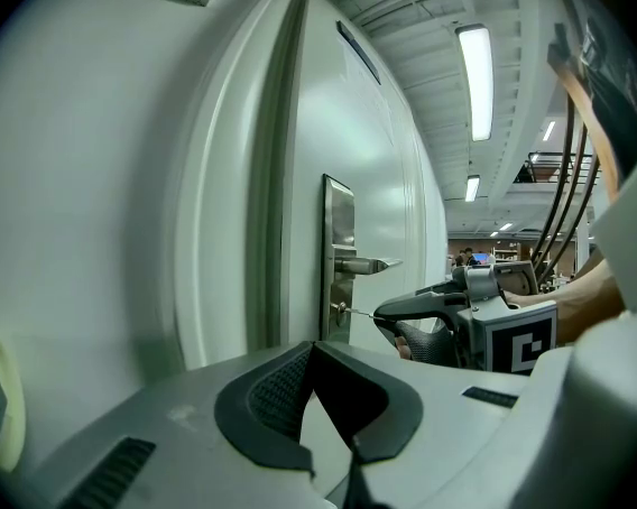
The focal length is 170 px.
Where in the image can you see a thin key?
(361,313)

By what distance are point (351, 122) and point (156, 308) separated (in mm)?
418

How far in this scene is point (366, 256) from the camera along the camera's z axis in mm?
326

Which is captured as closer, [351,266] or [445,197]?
[351,266]

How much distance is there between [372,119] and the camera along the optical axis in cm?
38.8

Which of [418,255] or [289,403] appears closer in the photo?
[289,403]

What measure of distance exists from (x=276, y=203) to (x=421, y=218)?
0.905 meters

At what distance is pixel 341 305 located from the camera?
0.241 meters

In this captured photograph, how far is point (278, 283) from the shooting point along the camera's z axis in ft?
0.590

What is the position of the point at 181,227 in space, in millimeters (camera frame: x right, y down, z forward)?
(-114, -24, 116)

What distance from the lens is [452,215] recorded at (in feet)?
9.803

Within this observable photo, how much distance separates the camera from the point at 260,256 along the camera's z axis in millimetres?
175

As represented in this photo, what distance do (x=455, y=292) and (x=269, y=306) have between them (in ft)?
0.681

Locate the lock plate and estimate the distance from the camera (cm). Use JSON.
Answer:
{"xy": [339, 255], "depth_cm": 23.2}

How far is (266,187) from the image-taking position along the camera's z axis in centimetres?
17.9

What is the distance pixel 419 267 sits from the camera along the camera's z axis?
32.23 inches

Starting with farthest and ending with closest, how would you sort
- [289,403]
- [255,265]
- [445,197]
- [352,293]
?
[445,197], [352,293], [255,265], [289,403]

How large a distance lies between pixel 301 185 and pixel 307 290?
0.127 metres

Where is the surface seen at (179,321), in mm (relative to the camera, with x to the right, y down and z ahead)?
(-118, 57, 113)
